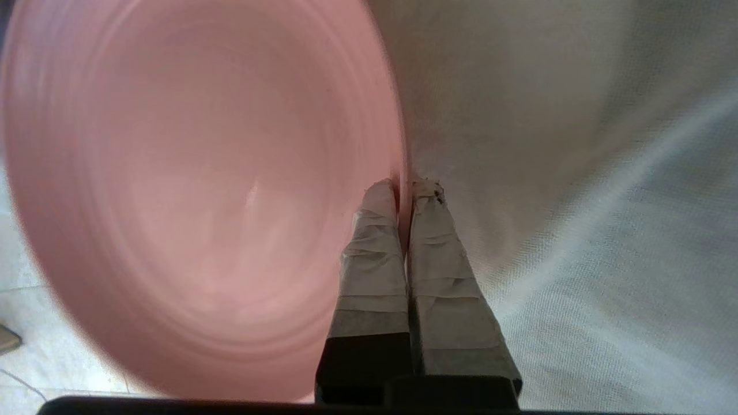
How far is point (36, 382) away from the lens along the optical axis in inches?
47.81

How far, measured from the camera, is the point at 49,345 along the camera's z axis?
115.4 cm

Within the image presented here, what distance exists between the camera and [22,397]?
125.5 cm

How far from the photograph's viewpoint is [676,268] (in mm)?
110

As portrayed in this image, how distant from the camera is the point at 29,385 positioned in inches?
48.58

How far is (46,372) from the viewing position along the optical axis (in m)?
1.185

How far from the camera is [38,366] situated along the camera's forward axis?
3.915 ft
